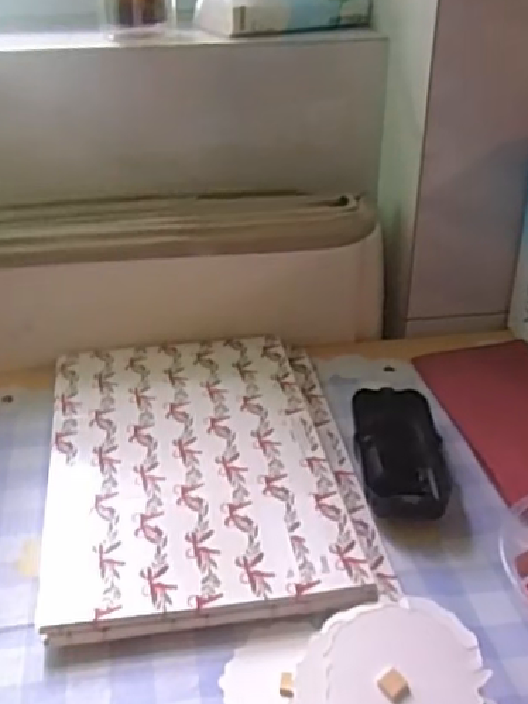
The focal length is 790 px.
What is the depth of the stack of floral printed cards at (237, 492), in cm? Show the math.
Edge pixels: (37, 577), (397, 577)
Actual size ≈ 23.5 cm
Size in the image = 397 − 37 = 360 px
Depth = focal length × actual size / size in the image = 790 × 23.5 / 360 = 51.6 cm
